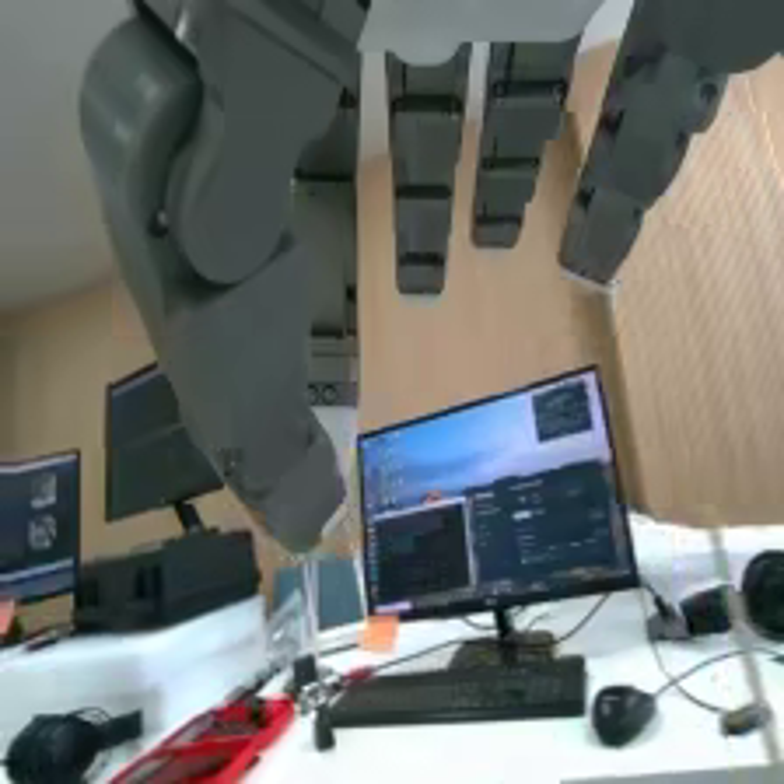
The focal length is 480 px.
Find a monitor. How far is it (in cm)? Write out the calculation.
Pixel: (512, 498)
Opposite edges: (364, 519), (616, 477)
Size in pixels = √((616 − 364)² + (519 − 477)²) = 255 px
Physical size ≈ 52.2 cm
Distance from the camera = focal length × physical size ÷ size in pixels = 480 × 52.2 ÷ 255 = 98.3 cm
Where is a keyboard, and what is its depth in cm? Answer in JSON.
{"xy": [558, 687], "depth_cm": 72.4}
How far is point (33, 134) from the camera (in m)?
2.80
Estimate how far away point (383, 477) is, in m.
1.08
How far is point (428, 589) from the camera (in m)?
0.98
